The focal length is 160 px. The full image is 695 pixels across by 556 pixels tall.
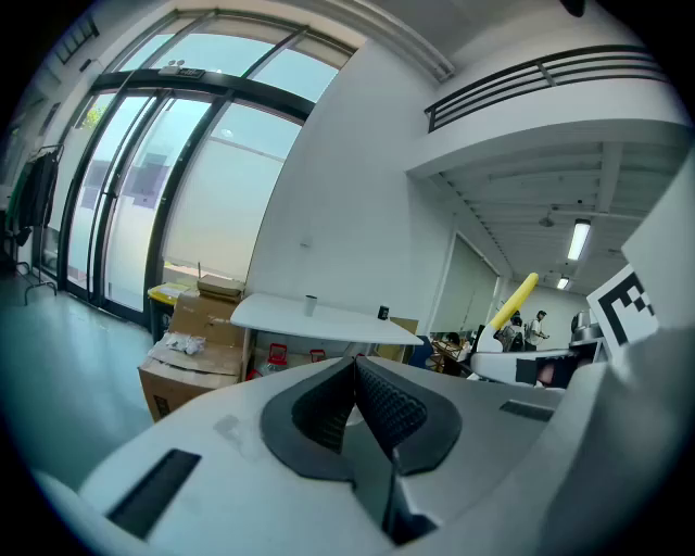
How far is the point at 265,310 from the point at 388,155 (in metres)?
1.757

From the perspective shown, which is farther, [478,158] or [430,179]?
[430,179]

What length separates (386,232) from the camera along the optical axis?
61.24 inches

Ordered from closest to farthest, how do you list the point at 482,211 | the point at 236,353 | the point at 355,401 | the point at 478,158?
the point at 355,401 → the point at 236,353 → the point at 478,158 → the point at 482,211

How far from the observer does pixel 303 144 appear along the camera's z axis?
1079 mm

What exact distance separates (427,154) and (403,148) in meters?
0.318

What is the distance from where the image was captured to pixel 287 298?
1.252 metres

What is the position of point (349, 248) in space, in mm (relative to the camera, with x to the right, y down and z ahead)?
(-15, -261, 1410)

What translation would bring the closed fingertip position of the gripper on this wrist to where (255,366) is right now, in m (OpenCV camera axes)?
(-0.544, 0.446, 0.677)

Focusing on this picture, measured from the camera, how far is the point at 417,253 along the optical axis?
71.03 inches

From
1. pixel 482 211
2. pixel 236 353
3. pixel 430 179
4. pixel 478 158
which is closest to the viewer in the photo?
pixel 236 353

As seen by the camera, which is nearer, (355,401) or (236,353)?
(355,401)

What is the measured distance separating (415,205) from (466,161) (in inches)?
27.61

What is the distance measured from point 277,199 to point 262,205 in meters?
0.314

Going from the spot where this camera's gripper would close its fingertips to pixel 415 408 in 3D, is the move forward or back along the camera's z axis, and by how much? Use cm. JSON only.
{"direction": "back", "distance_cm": 5.2}

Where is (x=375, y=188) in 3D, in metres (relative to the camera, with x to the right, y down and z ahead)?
(0.229, -0.847, 1.425)

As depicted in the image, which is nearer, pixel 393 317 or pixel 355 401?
pixel 355 401

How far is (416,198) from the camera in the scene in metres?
1.681

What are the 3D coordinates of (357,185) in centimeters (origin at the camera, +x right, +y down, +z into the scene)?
(6.2, -82.9, 134.5)

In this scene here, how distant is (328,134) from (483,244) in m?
3.233

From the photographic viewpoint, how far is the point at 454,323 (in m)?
2.822

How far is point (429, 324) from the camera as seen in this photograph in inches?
82.70

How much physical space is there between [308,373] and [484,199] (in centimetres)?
276.2

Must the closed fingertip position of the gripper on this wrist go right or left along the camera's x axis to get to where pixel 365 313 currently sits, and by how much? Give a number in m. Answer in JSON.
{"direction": "right", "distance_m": 0.134}

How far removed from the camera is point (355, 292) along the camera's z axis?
1.495 m

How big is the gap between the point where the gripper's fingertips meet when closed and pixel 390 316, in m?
1.733

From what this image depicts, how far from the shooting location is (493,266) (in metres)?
3.185
